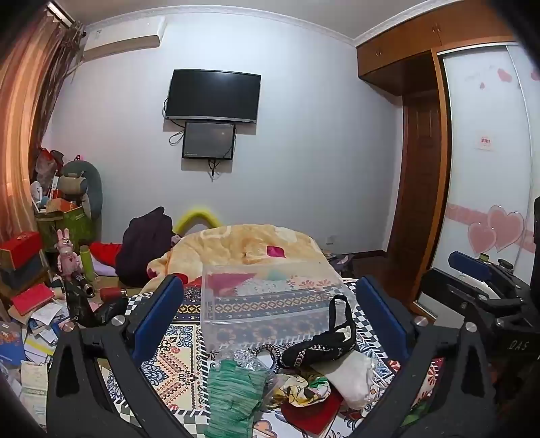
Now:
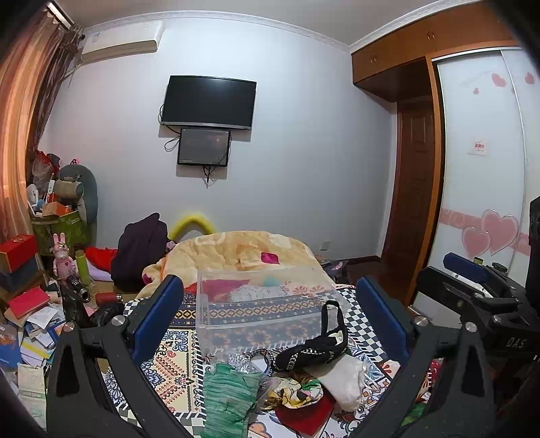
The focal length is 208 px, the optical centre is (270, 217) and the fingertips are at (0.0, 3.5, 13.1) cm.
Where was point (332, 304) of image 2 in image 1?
[340, 298]
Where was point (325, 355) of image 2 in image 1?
[333, 351]
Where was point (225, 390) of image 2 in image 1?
[229, 388]
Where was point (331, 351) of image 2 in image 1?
[340, 347]
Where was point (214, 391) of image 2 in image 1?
[219, 389]
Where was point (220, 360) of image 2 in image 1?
[226, 356]
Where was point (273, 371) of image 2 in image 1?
[279, 368]
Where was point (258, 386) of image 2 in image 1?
[264, 383]
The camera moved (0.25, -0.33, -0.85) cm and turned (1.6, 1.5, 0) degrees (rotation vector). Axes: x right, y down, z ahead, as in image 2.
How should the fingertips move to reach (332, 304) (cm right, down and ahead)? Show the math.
Match in image 1: (340, 298)
Lens distortion: small
With the camera's turn undone = (340, 298) rotated by (-1.6, -1.5, 0) degrees = (335, 304)
Shift in x = 335 - 332 = 3 px, too small to triangulate
Depth by eye ≈ 30.8 cm
Right of the camera ≈ 10.1 cm
Down from the camera ≈ 14.2 cm
From the fingertips = (right, down, depth) - fingertips = (10.1, 14.2, 30.8) - (0.0, 3.5, 13.1) = (10.1, 10.7, 17.7) cm
Would closing now pinch that exact spot? no
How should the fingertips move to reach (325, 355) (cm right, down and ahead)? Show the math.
Match in image 1: (333, 351)
Lens distortion: too large to triangulate
Depth by eye ≈ 19.7 cm
Right of the camera ≈ 6.4 cm
Down from the camera ≈ 16.0 cm
From the fingertips = (right, down, depth) - fingertips = (6.4, 16.0, 19.7) - (0.0, 3.5, 13.1) = (6.4, 12.5, 6.6) cm
Would closing now pinch that exact spot? no
